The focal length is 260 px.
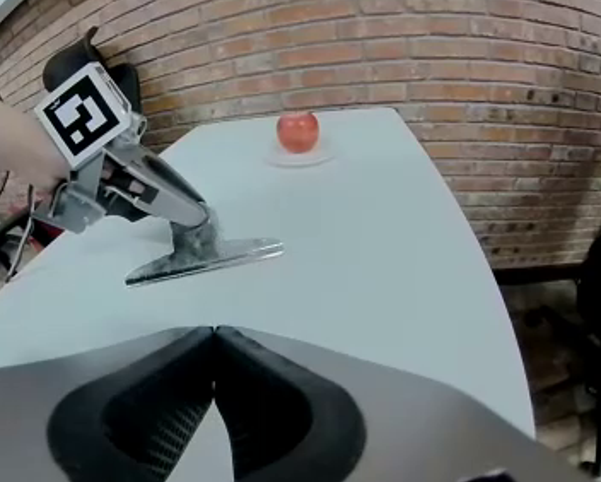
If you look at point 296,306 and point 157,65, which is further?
point 157,65

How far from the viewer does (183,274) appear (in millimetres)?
270

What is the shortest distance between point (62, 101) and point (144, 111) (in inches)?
31.26

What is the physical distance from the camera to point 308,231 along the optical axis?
0.32 m

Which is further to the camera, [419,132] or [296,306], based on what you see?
[419,132]

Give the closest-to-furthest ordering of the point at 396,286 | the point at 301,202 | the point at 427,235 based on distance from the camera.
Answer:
the point at 396,286 < the point at 427,235 < the point at 301,202

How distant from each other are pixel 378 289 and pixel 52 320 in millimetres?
355

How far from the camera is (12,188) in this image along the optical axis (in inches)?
37.85

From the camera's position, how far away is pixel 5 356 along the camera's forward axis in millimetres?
158

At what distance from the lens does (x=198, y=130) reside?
27.98 inches

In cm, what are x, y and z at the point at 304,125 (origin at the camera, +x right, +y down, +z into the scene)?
(1.6, -20.7, 45.1)

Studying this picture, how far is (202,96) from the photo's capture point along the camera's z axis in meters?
0.71

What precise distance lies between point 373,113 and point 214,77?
1.582 feet

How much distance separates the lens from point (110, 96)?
146 millimetres

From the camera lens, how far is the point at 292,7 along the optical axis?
1.788 feet

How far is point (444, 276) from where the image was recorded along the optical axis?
0.26m

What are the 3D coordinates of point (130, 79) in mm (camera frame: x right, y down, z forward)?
(-453, -456, 528)

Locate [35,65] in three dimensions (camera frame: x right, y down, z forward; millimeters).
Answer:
(-1096, -756, 561)

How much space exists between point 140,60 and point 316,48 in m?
0.58

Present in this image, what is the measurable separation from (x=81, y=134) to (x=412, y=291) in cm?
32.4

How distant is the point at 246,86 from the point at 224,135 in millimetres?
201

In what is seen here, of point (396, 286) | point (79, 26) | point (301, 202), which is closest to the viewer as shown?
point (396, 286)

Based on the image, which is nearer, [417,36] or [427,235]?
[427,235]
